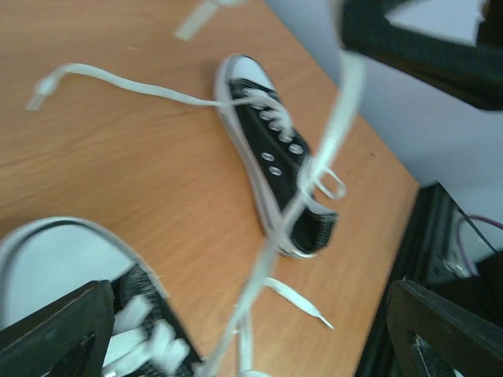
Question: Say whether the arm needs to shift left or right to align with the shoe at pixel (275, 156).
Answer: right

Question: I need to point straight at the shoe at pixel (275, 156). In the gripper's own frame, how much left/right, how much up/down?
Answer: right 2.6 cm, down 3.3 cm

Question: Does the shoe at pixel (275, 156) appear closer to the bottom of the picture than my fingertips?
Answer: no

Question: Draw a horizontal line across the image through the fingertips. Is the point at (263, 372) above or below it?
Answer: below

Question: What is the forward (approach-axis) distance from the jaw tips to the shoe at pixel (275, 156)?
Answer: 23.8 cm

